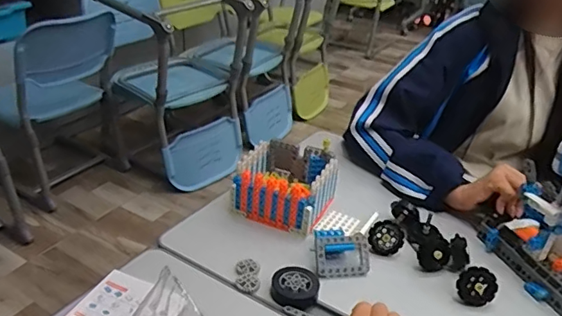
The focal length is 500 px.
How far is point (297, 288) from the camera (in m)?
0.623
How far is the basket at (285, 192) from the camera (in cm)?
77.5
